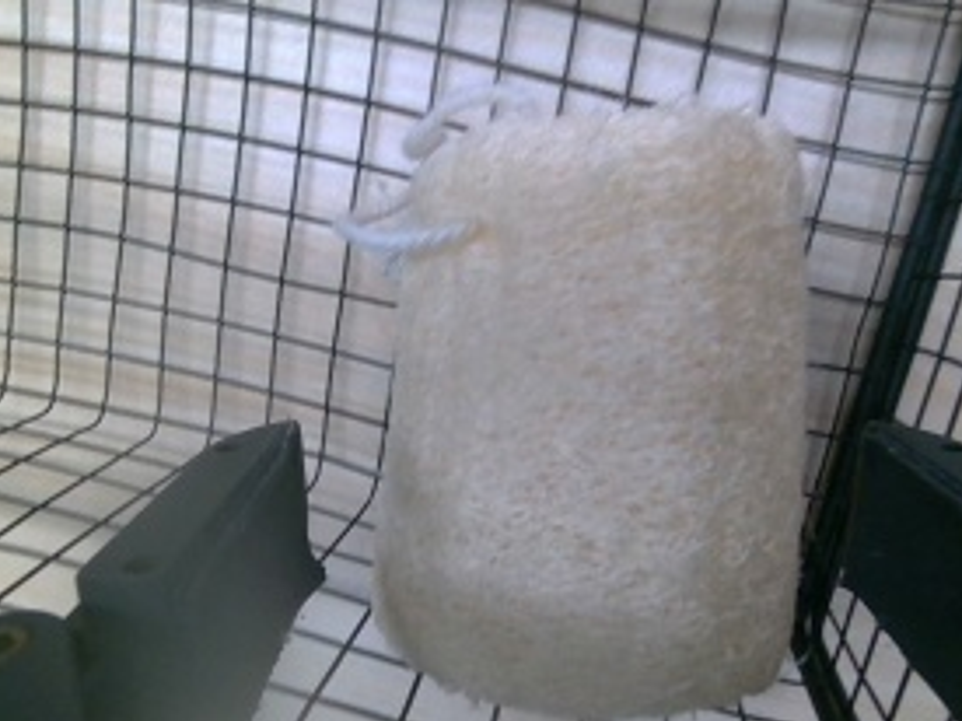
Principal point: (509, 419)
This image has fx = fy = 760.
What translation vector, in mm, points from the camera to the pale loofah sponge? Axes: x forward, y left, z up.

(96, -10, -14)

